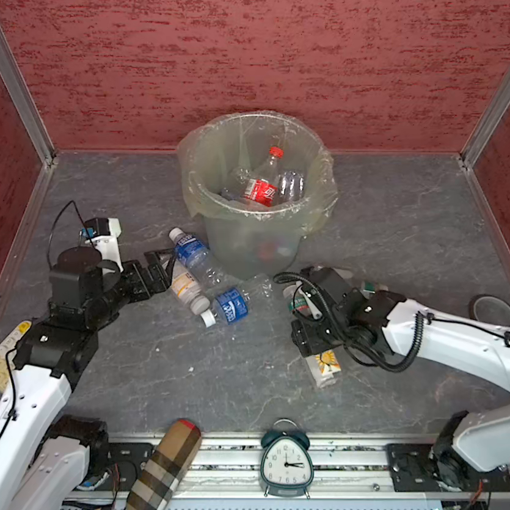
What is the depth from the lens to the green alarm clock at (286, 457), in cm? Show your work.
Physical size ≈ 8.4 cm
Edge pixels: (261, 457), (311, 457)
Size in the image = 311 - 261 = 50 px
Focal length ≈ 440 px
Depth = focal length × physical size / size in the image = 440 × 8.4 / 50 = 73.9 cm
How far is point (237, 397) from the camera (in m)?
0.837
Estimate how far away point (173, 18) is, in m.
0.952
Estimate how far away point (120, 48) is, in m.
1.016
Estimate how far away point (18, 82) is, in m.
1.074
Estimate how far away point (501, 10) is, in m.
0.941
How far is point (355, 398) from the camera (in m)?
0.835
